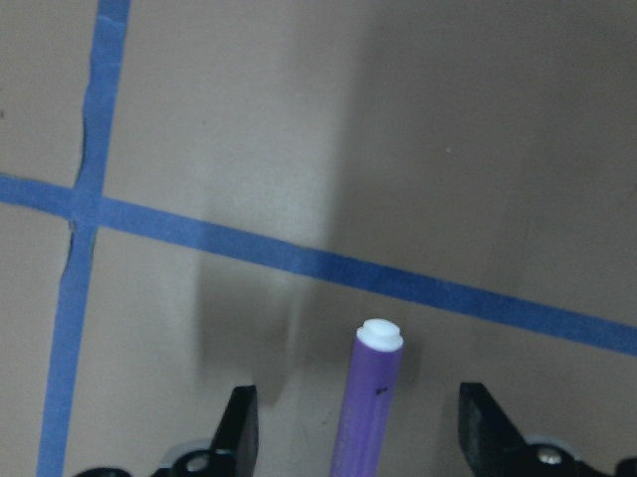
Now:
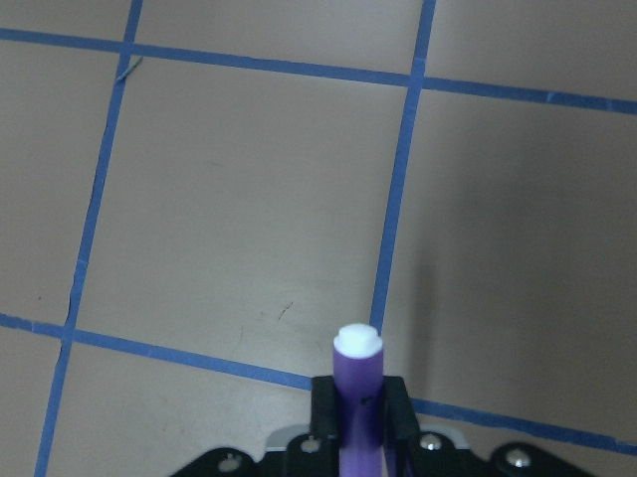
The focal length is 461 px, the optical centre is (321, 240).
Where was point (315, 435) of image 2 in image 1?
on the gripper
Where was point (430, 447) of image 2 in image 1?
on the gripper
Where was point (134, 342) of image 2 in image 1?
[256, 238]
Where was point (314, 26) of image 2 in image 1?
out of view
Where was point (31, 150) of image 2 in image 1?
out of view
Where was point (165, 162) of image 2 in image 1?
out of view
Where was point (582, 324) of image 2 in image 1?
out of view
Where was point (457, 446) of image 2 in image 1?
on the gripper
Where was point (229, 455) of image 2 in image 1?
on the gripper
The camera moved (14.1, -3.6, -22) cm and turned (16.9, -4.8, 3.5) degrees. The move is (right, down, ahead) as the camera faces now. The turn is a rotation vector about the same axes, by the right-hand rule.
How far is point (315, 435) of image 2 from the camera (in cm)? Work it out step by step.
Match in image 1: it moves with the camera, so can't triangulate
Depth ≈ 11.8 cm
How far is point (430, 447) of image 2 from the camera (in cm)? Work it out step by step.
Match in image 1: it moves with the camera, so can't triangulate
Depth ≈ 11.2 cm
